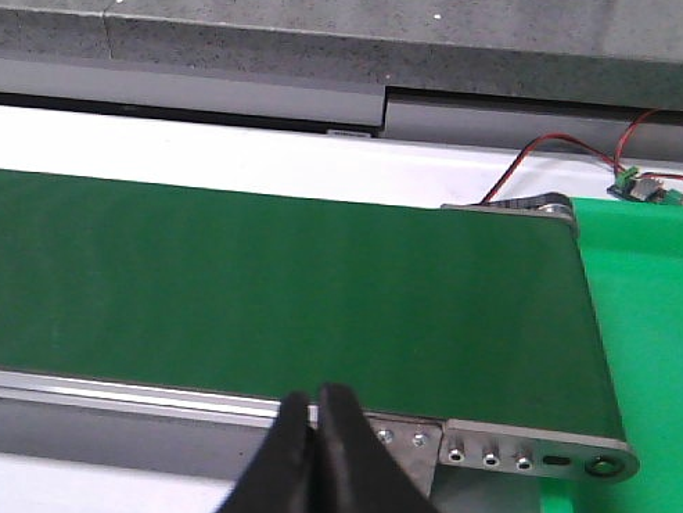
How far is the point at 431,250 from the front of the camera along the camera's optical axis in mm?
359

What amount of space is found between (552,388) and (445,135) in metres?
0.283

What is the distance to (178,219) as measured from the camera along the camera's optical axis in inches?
14.53

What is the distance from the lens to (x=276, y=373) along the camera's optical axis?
0.300 meters

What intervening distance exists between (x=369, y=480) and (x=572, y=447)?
222 mm

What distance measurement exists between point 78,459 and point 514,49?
14.65 inches

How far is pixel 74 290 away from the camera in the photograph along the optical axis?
1.083 ft

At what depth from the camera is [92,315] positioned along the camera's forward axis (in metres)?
0.319

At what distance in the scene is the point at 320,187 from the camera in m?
0.494

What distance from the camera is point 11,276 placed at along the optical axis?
33.4 cm

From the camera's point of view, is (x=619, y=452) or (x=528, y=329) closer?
(x=619, y=452)

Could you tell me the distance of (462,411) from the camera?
0.950 ft

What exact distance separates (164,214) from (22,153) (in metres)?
0.212

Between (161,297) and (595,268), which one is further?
(595,268)

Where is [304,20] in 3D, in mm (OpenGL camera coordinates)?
(-27, 171, -492)

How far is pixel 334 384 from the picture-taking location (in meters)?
0.114

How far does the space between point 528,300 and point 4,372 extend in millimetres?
244

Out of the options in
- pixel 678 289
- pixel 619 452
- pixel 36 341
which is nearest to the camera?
pixel 619 452

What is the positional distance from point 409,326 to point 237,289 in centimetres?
8.6

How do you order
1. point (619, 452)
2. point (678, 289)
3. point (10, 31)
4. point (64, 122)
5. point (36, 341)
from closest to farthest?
point (619, 452), point (36, 341), point (678, 289), point (10, 31), point (64, 122)

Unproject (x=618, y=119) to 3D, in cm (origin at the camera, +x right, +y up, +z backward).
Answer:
(20.3, 10.0, -50.8)

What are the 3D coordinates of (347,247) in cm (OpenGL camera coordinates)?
(0.3, 0.5, -35.8)

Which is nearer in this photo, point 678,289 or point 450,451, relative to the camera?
point 450,451
